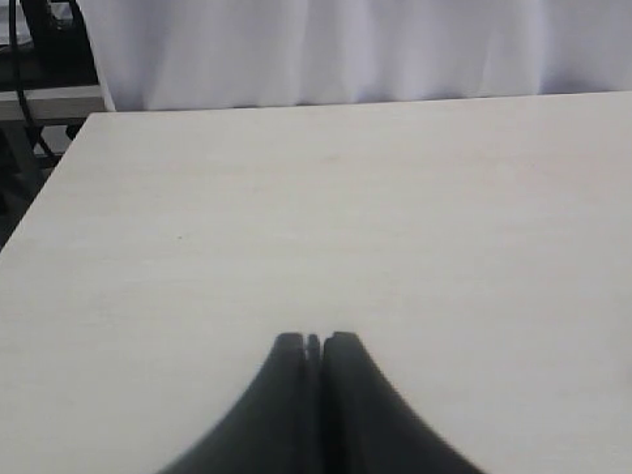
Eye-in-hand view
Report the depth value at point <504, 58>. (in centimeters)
62
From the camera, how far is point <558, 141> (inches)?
22
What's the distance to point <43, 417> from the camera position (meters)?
0.34
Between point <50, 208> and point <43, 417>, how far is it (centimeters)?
22
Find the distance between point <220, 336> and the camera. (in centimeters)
38
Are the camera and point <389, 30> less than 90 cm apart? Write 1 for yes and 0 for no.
1
